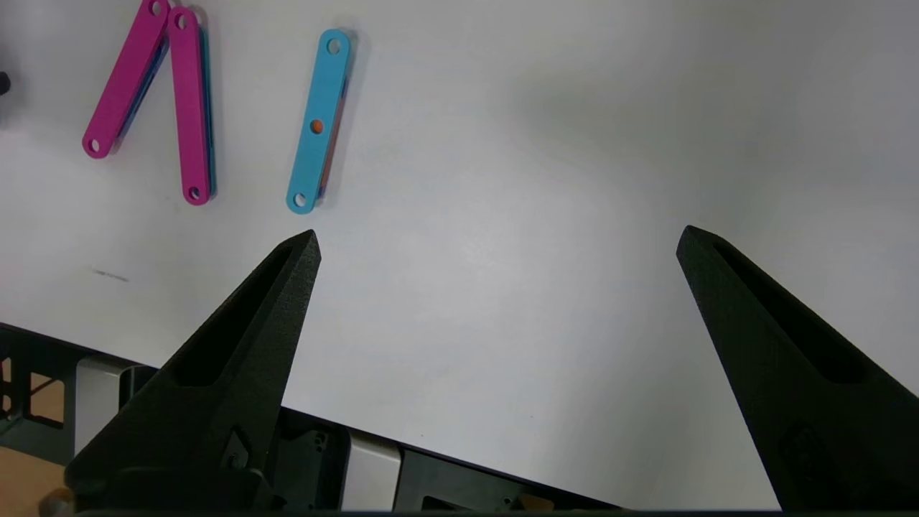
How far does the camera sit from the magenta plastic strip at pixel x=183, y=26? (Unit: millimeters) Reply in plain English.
By my estimate, the magenta plastic strip at pixel x=183, y=26 is 309 mm from the camera.
